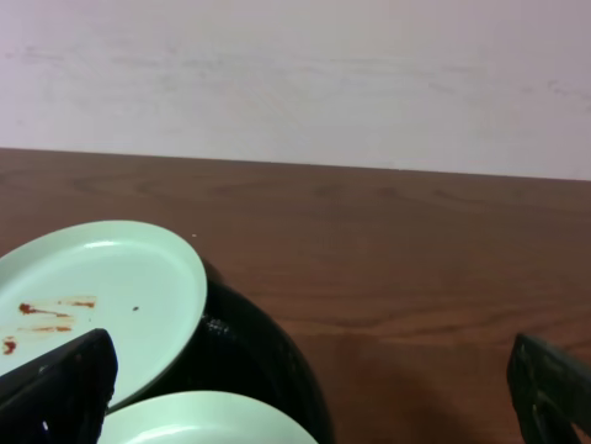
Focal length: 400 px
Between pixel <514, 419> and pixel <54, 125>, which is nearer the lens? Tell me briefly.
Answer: I'd say pixel <514, 419>.
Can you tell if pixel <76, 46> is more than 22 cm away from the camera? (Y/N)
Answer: Y
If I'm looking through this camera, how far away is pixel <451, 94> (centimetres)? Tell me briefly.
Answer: Roughly 53.1 cm from the viewpoint.
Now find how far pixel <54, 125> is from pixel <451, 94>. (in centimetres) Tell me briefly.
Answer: I get 57.2 cm.
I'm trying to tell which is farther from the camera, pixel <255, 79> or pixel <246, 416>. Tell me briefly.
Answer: Pixel <255, 79> is the farther one.
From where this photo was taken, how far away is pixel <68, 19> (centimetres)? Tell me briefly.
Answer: It's 52.0 cm away.
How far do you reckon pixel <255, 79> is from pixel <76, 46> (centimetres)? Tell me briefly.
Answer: That's roughly 24.2 cm.
